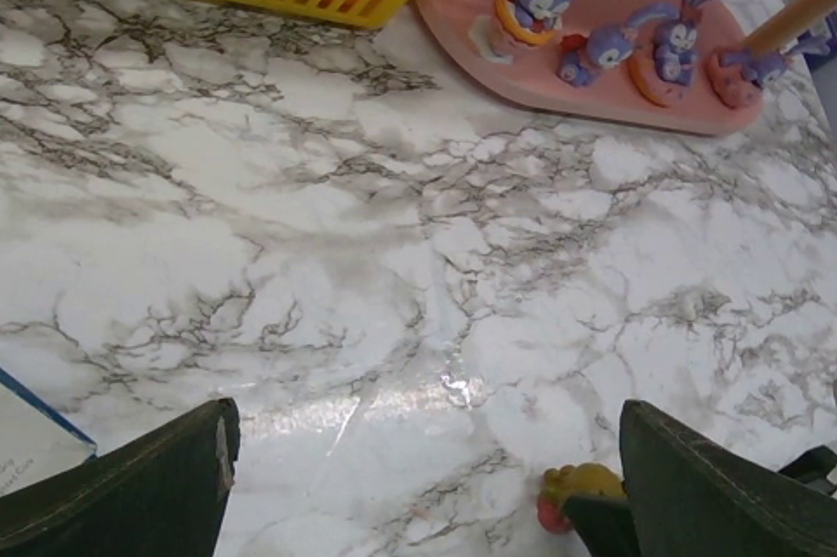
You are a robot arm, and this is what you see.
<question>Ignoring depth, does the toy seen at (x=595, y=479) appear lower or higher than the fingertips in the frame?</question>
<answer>Lower</answer>
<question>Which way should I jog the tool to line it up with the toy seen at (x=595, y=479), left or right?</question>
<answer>Right</answer>
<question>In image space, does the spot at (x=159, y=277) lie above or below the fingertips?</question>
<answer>Above</answer>
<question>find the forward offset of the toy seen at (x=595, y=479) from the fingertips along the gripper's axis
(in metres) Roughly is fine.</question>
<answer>0.11 meters</answer>
